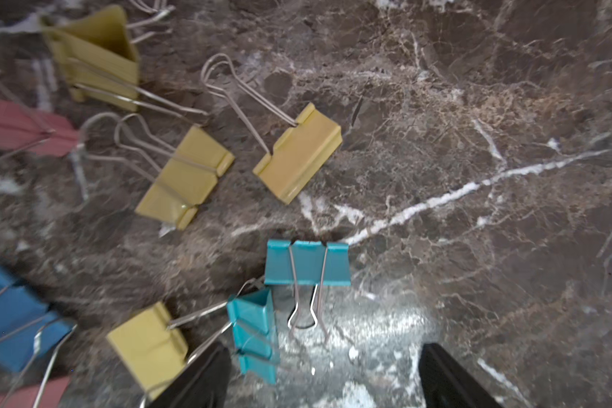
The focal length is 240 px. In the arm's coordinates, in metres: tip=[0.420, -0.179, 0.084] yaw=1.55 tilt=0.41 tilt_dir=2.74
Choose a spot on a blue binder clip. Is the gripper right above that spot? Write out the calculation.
Blue binder clip: pixel (300, 262)
Where the gripper would land: (308, 287)
Offset right in the picture ≈ -0.006 m
Offset up in the picture ≈ 0.020 m
Picture right, in the arm's axes = (cos(yaw), sin(yaw)) = (cos(1.55), sin(1.55)) = (0.021, 1.000)
Picture up, in the arm's axes = (-sin(yaw), cos(yaw)) = (-1.000, 0.021)
Move = offset right × picture right + offset up × picture up = -0.006 × (0.021, 1.000) + 0.020 × (-1.000, 0.021) = (-0.020, -0.006) m
Target = tip + move = (0.420, -0.179) + (-0.020, -0.006) = (0.400, -0.185) m
Distance to move = √((-0.020)² + (-0.006)²) = 0.021 m
Lined up (within 0.02 m)? 0.021 ≥ 0.02, so no
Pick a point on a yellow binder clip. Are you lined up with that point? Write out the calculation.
Yellow binder clip: pixel (309, 141)
Where the gripper would land: (308, 287)
Offset right in the picture ≈ -0.001 m
Offset up in the picture ≈ 0.087 m
Picture right, in the arm's axes = (cos(yaw), sin(yaw)) = (cos(1.55), sin(1.55)) = (0.021, 1.000)
Picture up, in the arm's axes = (-sin(yaw), cos(yaw)) = (-1.000, 0.021)
Move = offset right × picture right + offset up × picture up = -0.001 × (0.021, 1.000) + 0.087 × (-1.000, 0.021) = (-0.087, 0.001) m
Target = tip + move = (0.420, -0.179) + (-0.087, 0.001) = (0.333, -0.178) m
Distance to move = √((-0.087)² + 0.001²) = 0.087 m
Lined up (within 0.02 m)? 0.087 ≥ 0.02, so no
